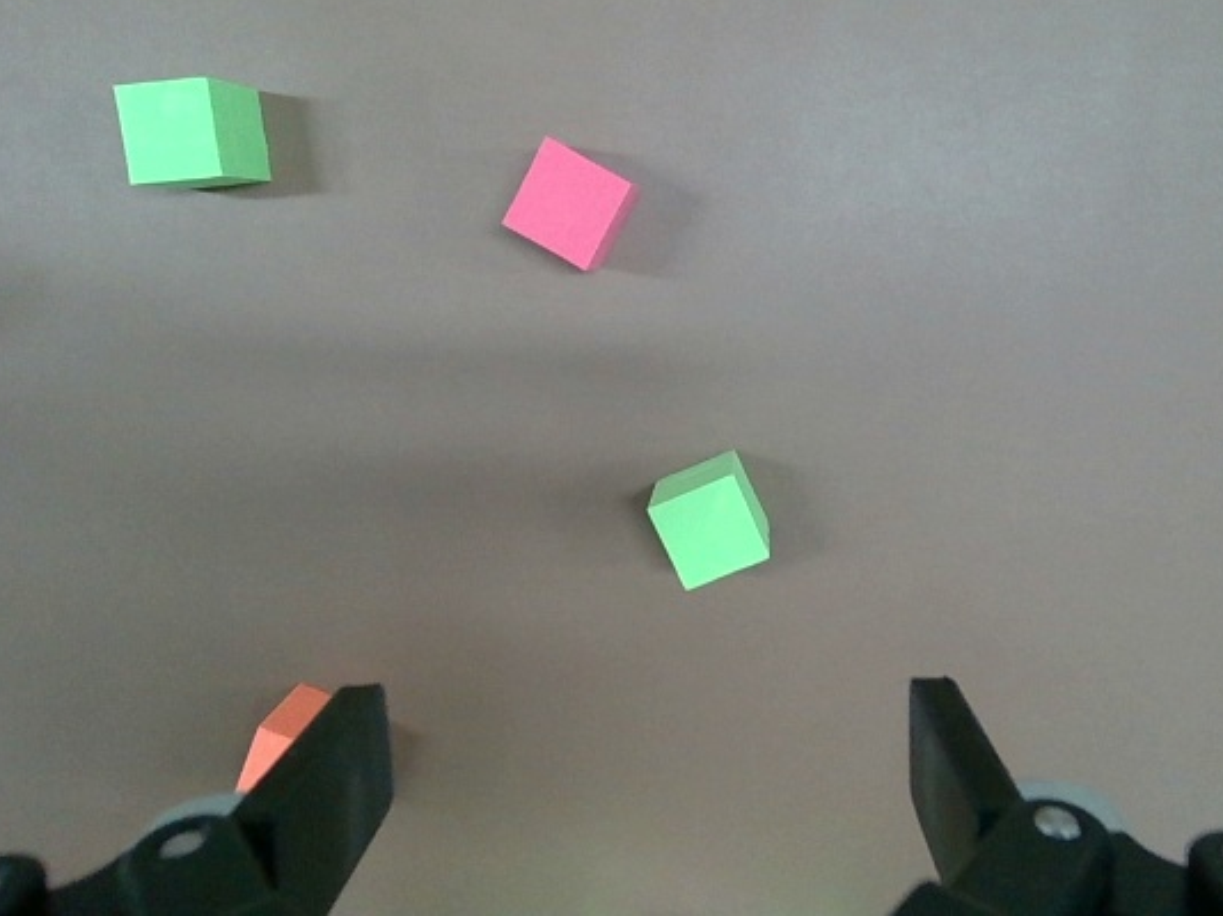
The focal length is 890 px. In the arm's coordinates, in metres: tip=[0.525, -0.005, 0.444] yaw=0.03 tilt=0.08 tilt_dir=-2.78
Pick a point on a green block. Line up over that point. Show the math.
Green block: pixel (708, 516)
Spot straight below the gripper: (736, 365)
Error right in the image ≈ -0.016 m
Error up in the image ≈ -0.085 m
Image right, in the arm's axes = (cos(yaw), sin(yaw)) = (cos(0.03), sin(0.03)) = (1.000, 0.030)
Image up, in the arm's axes = (-sin(yaw), cos(yaw)) = (-0.030, 1.000)
Move = error right · image right + error up · image up = -0.016 · (1.000, 0.030) + (-0.085) · (-0.030, 1.000) = (-0.013, -0.085) m
Goal = tip + move = (0.525, -0.005) + (-0.013, -0.085) = (0.512, -0.090) m
Length of the move = √((-0.013)² + (-0.085)²) = 0.086 m
Lined up to begin with (within 0.02 m)? 0.086 ≥ 0.02, so no
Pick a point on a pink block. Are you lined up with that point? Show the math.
Pink block: pixel (571, 207)
Spot straight below the gripper: (736, 365)
Error right in the image ≈ -0.097 m
Error up in the image ≈ 0.105 m
Image right, in the arm's axes = (cos(yaw), sin(yaw)) = (cos(0.03), sin(0.03)) = (1.000, 0.030)
Image up, in the arm's axes = (-sin(yaw), cos(yaw)) = (-0.030, 1.000)
Move = error right · image right + error up · image up = -0.097 · (1.000, 0.030) + 0.105 · (-0.030, 1.000) = (-0.100, 0.102) m
Goal = tip + move = (0.525, -0.005) + (-0.100, 0.102) = (0.425, 0.097) m
Length of the move = √((-0.100)² + 0.102²) = 0.143 m
Lined up (within 0.02 m)? 0.143 ≥ 0.02, so no
